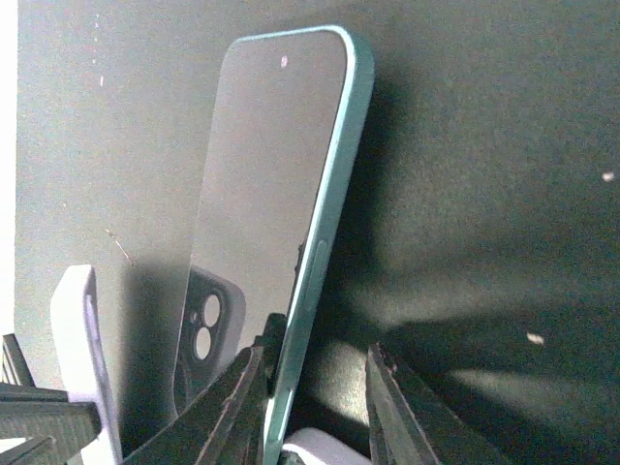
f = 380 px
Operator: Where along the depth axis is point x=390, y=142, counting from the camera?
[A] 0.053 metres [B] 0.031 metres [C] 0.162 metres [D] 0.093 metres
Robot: [D] 0.093 metres
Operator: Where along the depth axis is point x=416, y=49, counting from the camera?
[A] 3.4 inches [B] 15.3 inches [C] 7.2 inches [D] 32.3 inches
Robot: [A] 3.4 inches
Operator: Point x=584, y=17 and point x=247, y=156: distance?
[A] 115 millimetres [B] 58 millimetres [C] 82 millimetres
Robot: [C] 82 millimetres
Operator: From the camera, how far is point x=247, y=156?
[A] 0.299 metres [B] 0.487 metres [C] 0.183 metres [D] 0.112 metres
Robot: [D] 0.112 metres
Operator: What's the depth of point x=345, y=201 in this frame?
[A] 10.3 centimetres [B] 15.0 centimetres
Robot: [A] 10.3 centimetres
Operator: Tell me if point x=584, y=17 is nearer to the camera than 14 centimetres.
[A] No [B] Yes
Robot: [B] Yes
